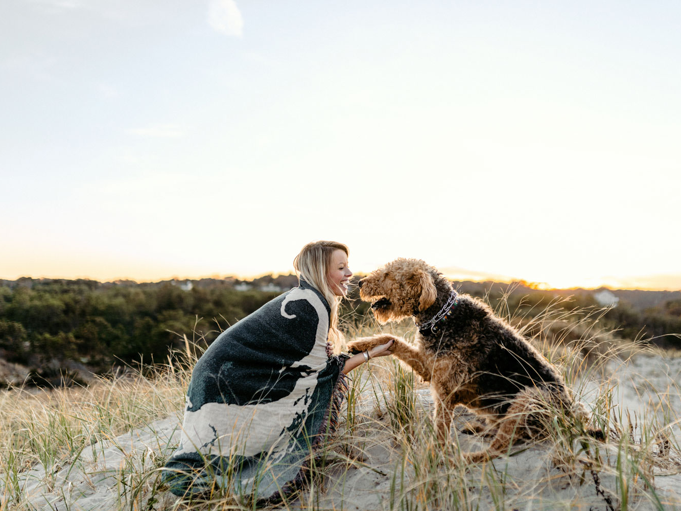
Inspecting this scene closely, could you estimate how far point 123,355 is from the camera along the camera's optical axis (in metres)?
20.5

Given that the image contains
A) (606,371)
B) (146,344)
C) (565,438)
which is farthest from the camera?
(146,344)

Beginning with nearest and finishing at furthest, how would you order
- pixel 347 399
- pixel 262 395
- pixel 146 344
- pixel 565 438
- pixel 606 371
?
pixel 565 438 → pixel 262 395 → pixel 347 399 → pixel 606 371 → pixel 146 344

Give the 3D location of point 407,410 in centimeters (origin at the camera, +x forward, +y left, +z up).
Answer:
(403, -61, -140)

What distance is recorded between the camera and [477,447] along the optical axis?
3.70 meters

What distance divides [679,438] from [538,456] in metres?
1.45

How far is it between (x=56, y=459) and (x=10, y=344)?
19.5 m

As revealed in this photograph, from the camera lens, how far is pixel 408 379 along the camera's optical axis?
4.19m

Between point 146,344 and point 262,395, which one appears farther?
point 146,344

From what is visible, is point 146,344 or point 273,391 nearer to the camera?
point 273,391

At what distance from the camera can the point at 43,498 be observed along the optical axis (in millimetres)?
4159

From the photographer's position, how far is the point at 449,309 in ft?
11.6

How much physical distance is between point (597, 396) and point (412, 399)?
1.58m

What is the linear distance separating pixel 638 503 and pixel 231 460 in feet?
8.59

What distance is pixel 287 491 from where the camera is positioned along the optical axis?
3235mm

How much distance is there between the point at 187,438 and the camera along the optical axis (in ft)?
11.5

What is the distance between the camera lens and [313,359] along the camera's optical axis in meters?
3.70

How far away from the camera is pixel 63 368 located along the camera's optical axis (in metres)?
19.3

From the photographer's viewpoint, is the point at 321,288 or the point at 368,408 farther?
the point at 368,408

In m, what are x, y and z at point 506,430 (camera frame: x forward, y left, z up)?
(3.13, -1.17, -1.24)

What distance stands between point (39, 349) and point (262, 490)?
21.6 metres

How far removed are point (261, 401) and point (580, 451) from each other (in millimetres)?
2290

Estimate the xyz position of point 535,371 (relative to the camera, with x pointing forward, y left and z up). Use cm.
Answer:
(324, -143, -85)
